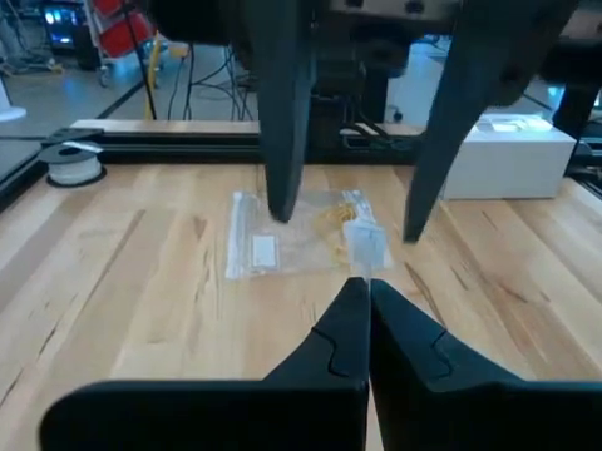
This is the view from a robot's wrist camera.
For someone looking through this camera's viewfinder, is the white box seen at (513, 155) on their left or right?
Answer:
Right.
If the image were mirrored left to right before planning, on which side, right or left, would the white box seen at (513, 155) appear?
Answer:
Left.
